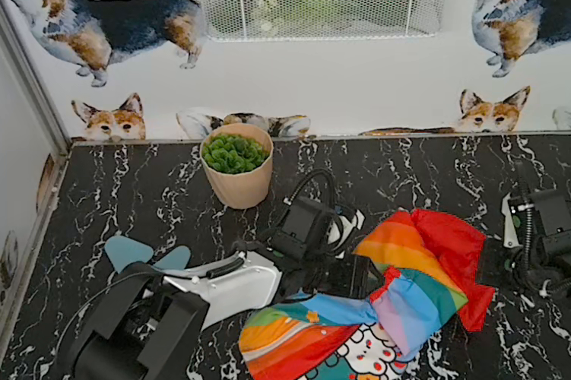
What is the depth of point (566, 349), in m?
0.929
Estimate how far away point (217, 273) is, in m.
0.604
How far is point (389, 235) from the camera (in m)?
0.998
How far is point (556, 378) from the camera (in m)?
0.901
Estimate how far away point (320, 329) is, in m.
0.914
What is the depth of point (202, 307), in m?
0.524
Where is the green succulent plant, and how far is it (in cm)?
(227, 154), 104.0 cm
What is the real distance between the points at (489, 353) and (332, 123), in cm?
58.8
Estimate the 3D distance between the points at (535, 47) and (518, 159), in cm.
23.2
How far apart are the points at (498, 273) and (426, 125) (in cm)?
55.9
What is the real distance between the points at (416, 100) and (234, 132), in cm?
40.5
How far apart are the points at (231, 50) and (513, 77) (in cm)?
58.1
